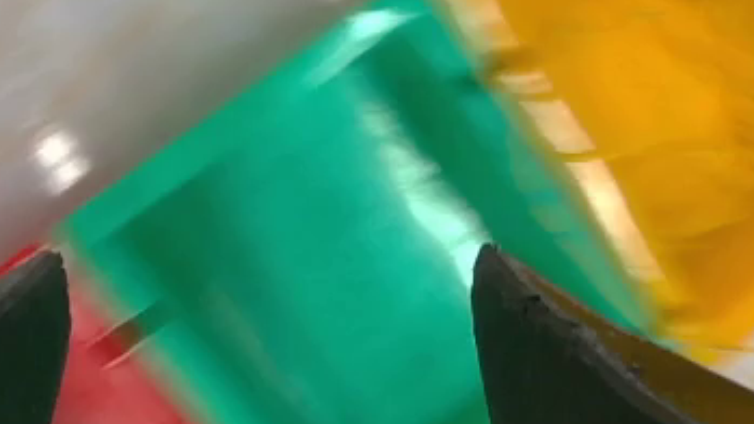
Operator: What is the Euclidean distance from the gripper fingertips to the green bin at (286,254), in centimetres? Just the number.
Robot: 16
Operator: In a straight line, how far is the yellow bin at (705,9) from the fingertips, in centimetres? Just the number.
Robot: 23
